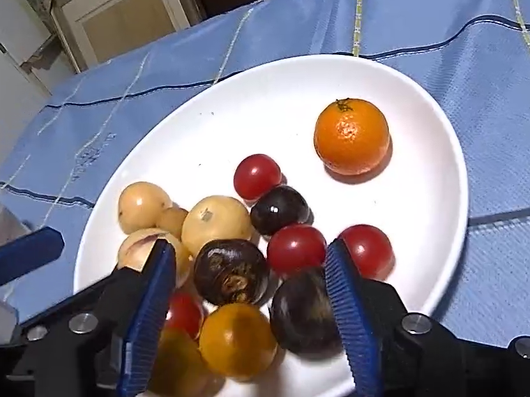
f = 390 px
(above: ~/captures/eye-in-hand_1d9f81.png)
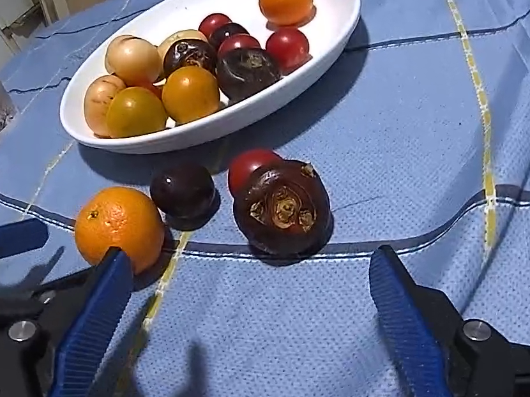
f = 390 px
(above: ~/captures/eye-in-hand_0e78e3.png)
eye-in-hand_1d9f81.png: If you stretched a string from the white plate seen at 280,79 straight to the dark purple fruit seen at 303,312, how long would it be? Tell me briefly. I'd say 0.188 m.
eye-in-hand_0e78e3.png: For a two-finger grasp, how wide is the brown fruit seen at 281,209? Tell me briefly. 0.042 m, roughly.
